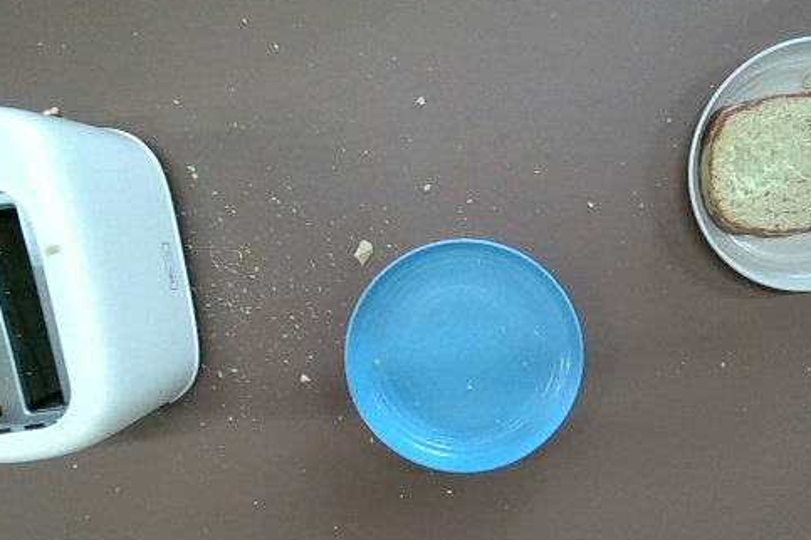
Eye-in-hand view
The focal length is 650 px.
Would the blue plate located at (465,354) turn out too wide for fingers spreading to 0.5 m?

Nope.

where is the white toaster located at (88,255) relative to the blue plate located at (465,354) in camera left/right, up/down, forward/back terms? Report lengths in m.

left: 0.239, then up: 0.067, then back: 0.157

